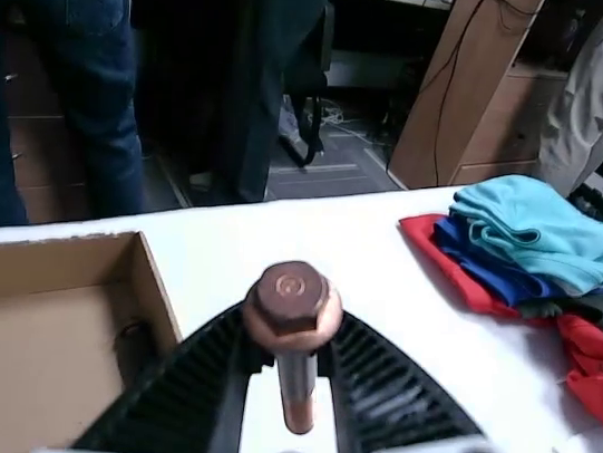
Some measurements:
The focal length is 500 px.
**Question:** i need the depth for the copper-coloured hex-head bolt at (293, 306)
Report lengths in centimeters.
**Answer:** Looks like 11.0 cm.

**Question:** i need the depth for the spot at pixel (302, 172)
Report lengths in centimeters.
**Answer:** Looks like 202.1 cm.

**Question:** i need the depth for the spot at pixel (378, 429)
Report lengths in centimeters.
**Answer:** Looks like 8.4 cm.

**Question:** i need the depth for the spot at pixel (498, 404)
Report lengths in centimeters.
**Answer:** Looks like 41.1 cm.

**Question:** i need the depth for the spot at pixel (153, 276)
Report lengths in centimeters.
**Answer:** Looks like 36.6 cm.

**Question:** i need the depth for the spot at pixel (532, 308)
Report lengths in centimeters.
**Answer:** Looks like 46.8 cm.

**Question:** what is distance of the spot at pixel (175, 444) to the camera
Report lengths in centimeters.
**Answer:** About 8.2 cm from the camera.

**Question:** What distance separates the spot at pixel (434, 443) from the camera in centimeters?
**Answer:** Its depth is about 7.9 cm.

